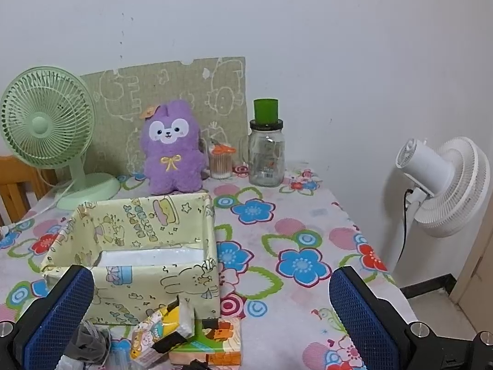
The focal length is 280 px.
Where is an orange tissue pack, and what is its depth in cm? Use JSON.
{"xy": [213, 341], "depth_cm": 25.2}
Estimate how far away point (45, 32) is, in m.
0.584
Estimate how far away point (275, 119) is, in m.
0.571
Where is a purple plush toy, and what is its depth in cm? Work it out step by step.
Position in the image: (173, 147)
Endpoints: (142, 152), (199, 144)
Apparent size = sqrt((199 - 142)^2 + (152 - 144)^2) = 58 px
Physical size: about 13.1 cm
Distance = focal length * physical size / apparent size = 280 * 13.1 / 58 = 63.2 cm
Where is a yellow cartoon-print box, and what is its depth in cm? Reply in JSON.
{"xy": [139, 254], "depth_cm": 42.1}
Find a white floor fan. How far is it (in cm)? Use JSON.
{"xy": [443, 185], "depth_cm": 55.1}
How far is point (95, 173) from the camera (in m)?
0.719
